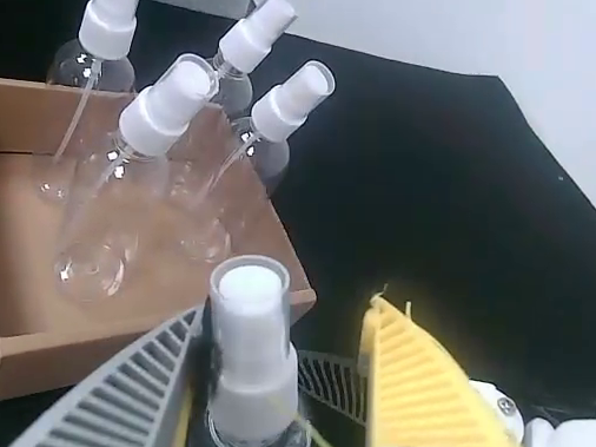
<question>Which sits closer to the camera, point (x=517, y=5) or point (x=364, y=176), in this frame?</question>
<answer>Point (x=364, y=176), it seems.</answer>
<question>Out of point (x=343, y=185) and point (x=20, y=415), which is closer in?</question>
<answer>The nearer one is point (x=20, y=415).</answer>
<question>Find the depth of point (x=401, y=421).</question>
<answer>Depth: 8.8 cm.</answer>
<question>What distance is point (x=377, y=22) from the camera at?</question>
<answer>Maybe 76.5 cm.</answer>
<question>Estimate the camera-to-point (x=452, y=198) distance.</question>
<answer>About 51.9 cm from the camera.</answer>
